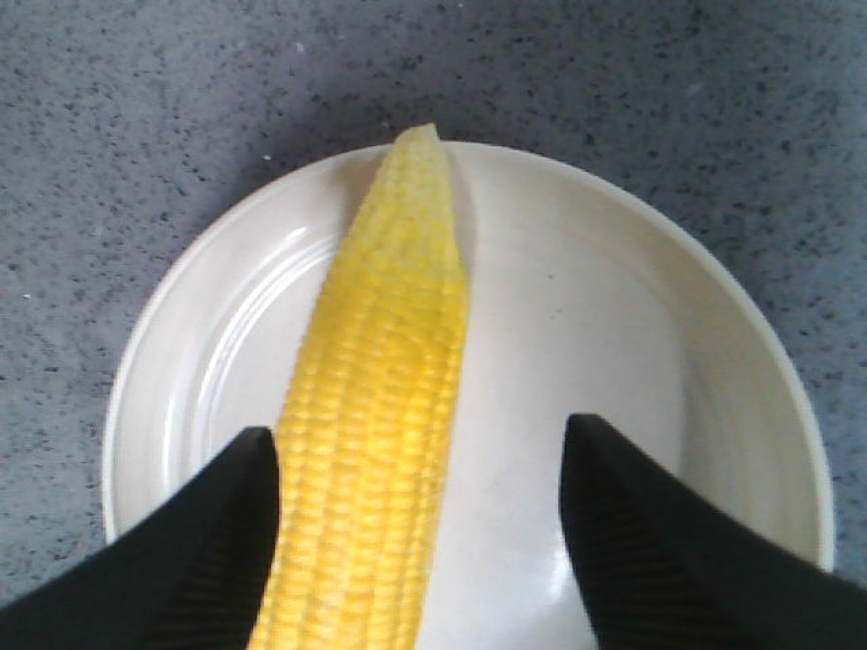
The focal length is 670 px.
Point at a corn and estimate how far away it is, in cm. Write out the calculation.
Pixel: (366, 420)
Endpoints: (292, 380), (454, 403)
Size in pixels = sqrt((454 - 292)^2 + (403 - 380)^2) = 164 px
Real size: about 4.1 cm
Distance = focal length * real size / size in pixels = 670 * 4.1 / 164 = 16.7 cm
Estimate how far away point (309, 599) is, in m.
0.161
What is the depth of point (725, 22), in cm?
18.0
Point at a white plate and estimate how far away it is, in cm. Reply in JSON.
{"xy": [606, 314], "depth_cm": 17.8}
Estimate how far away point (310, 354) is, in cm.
16.4
